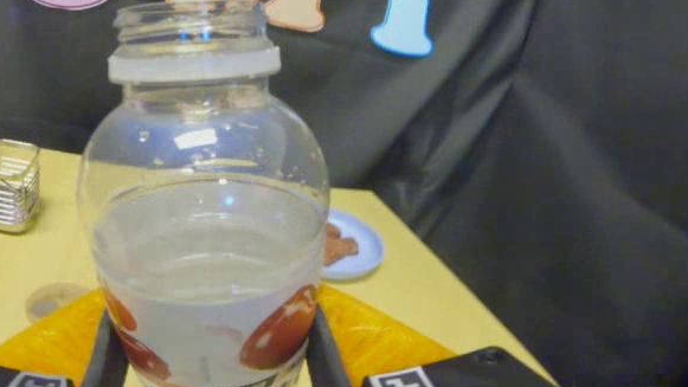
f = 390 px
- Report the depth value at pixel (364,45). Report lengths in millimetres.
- Approx. 819 mm
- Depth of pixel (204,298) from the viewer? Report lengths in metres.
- Approx. 0.084 m
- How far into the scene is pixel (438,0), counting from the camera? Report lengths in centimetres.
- Approx. 82.8 cm
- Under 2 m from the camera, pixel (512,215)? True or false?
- True
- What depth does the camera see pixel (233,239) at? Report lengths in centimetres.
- Approx. 8.5 cm
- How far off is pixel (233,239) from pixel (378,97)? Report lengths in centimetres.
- Approx. 83.9 cm
